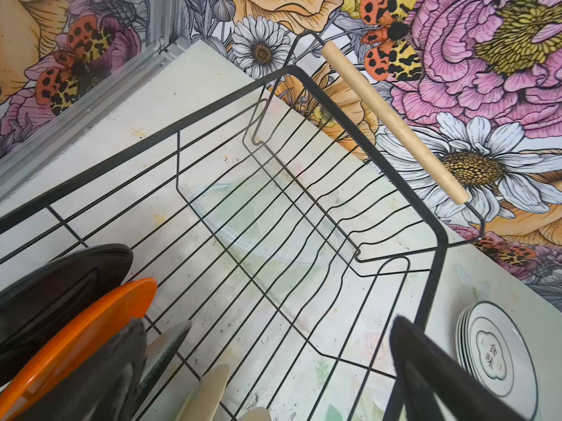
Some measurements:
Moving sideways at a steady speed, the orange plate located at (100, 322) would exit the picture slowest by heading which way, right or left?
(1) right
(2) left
1
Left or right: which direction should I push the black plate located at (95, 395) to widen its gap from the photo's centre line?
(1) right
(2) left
2
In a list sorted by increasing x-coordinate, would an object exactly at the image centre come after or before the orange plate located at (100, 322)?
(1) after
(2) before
1
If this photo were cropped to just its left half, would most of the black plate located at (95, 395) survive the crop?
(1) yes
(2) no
1
